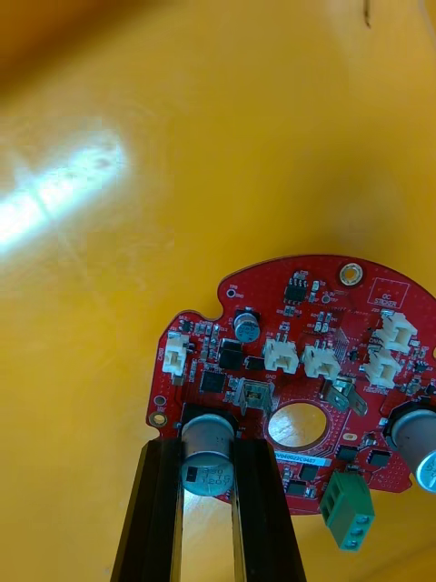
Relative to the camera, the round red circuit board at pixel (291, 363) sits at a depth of 10.2 centimeters.
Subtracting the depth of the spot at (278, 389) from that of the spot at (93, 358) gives 2.9 centimeters.
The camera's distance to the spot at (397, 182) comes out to 13.2 centimeters.
